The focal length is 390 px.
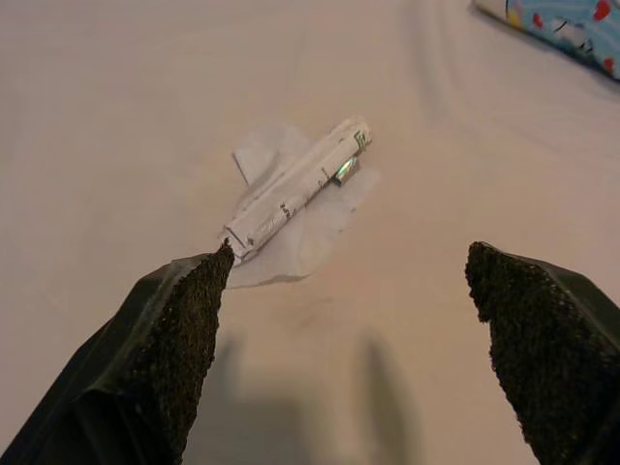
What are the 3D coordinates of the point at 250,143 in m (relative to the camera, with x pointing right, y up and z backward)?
(-0.042, 0.059, -0.283)

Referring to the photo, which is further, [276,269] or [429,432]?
[276,269]

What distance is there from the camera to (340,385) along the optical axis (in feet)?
0.60

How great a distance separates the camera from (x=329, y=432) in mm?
171

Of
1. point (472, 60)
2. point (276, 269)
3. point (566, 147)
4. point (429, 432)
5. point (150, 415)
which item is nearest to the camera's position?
point (150, 415)

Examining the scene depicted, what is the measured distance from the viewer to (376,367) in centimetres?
18.7

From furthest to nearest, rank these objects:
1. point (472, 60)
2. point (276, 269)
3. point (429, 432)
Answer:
point (472, 60)
point (276, 269)
point (429, 432)

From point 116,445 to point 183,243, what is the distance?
0.594 feet

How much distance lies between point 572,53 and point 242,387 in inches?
15.74

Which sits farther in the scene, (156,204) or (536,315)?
(156,204)

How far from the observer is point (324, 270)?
0.716 feet

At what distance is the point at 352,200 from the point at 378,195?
0.02 meters

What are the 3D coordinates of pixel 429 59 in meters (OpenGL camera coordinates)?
(0.109, 0.151, -0.356)

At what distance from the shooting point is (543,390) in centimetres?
7.2

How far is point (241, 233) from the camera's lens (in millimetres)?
227

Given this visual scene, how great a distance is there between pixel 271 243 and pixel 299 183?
4.4 centimetres

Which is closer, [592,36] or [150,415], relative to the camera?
[150,415]

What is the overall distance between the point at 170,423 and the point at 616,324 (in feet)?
0.25

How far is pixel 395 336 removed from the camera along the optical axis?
195 millimetres

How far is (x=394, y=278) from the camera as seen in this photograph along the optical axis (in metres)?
0.21

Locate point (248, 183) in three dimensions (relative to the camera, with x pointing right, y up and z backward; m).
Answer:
(-0.040, 0.028, -0.258)

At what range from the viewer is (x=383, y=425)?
0.17 m

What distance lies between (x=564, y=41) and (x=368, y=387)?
366mm
